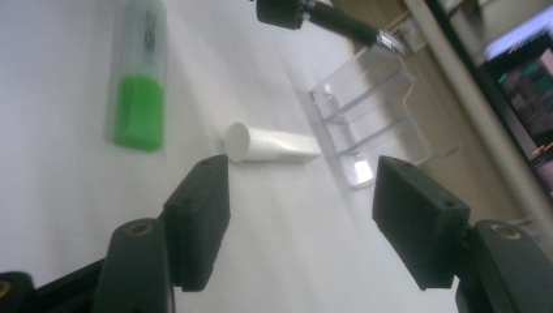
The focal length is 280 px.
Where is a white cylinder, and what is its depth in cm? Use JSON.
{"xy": [254, 144], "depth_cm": 19.0}
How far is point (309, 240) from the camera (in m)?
0.223
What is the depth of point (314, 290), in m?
0.204
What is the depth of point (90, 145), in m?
0.142
